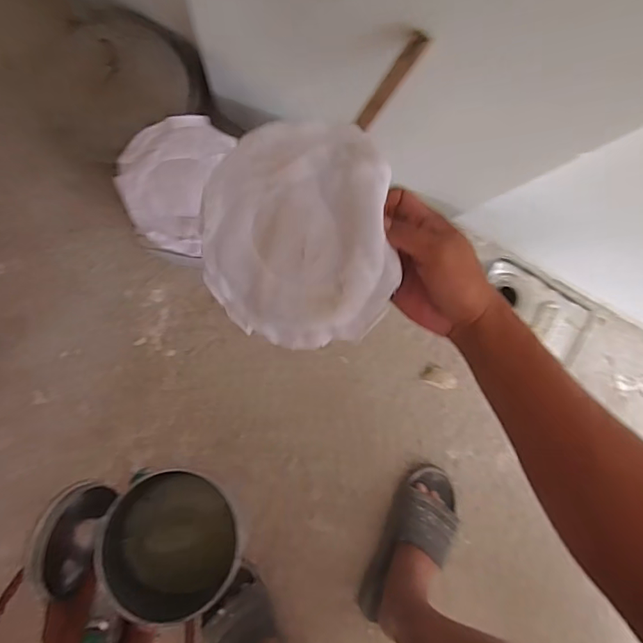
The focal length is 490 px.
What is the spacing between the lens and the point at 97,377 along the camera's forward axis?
88.7 centimetres

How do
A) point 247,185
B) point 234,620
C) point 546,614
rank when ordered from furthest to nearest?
point 546,614 > point 234,620 > point 247,185

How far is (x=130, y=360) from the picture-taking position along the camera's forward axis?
2.922 feet

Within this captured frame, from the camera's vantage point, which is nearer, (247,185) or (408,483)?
(247,185)

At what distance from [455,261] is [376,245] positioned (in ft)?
0.20

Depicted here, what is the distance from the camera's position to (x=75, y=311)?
885 millimetres

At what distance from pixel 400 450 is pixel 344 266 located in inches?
24.58

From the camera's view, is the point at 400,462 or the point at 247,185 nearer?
the point at 247,185

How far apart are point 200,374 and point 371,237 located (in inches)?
23.35

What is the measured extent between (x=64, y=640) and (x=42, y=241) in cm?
70.1

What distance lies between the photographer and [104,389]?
2.889ft

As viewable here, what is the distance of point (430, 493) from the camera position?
2.970 feet

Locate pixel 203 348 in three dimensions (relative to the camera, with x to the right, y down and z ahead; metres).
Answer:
(-0.211, 0.045, 0.881)

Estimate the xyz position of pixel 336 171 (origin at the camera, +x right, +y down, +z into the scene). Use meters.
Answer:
(0.011, -0.115, 0.361)

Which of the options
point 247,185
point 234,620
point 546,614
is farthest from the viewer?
point 546,614

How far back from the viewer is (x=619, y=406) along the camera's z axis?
0.96 metres

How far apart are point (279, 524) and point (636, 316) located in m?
1.03

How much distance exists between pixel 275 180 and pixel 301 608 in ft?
2.76

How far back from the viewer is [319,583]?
3.080ft

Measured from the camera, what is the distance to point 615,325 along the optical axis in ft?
3.17

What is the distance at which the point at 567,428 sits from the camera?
0.36m

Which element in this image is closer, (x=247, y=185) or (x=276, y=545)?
(x=247, y=185)

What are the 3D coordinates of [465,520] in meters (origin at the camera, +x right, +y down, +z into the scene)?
(0.274, 0.372, 0.951)
